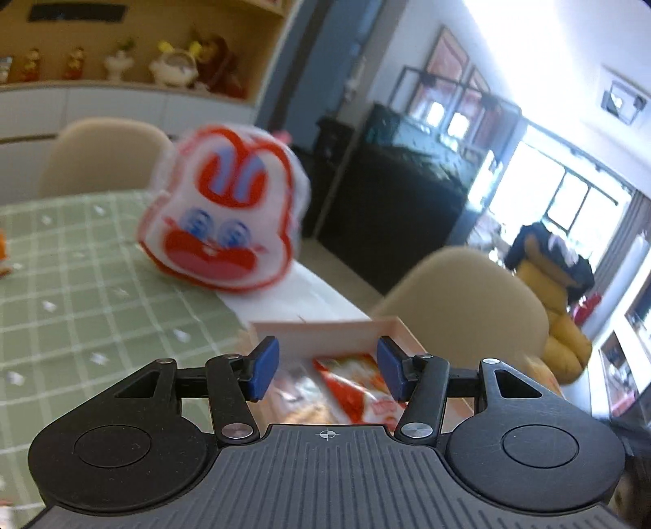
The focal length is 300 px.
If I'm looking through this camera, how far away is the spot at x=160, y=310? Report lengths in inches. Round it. 12 in.
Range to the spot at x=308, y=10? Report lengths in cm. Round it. 219 cm.
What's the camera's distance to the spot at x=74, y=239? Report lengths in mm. 334 mm.
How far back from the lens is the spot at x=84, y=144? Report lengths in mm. 529 mm.
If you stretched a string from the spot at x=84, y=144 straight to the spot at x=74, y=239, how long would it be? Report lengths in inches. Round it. 16 in.
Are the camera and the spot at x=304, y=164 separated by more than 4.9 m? No.
